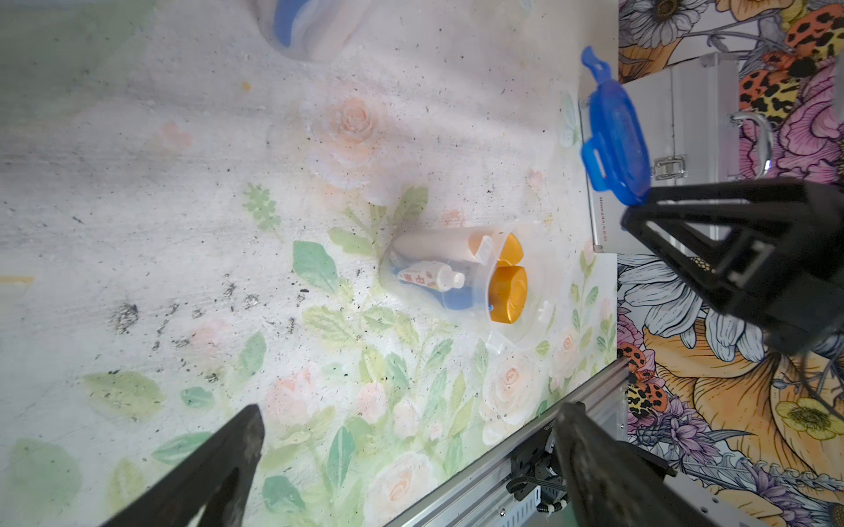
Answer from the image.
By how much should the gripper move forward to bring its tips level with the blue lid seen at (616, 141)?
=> The blue lid seen at (616, 141) is 137 mm ahead.
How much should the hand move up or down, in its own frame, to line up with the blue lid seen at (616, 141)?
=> In the tool frame, the vertical correction needed to align with the blue lid seen at (616, 141) is 64 mm up.
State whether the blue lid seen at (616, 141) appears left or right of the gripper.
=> Right, that's it.
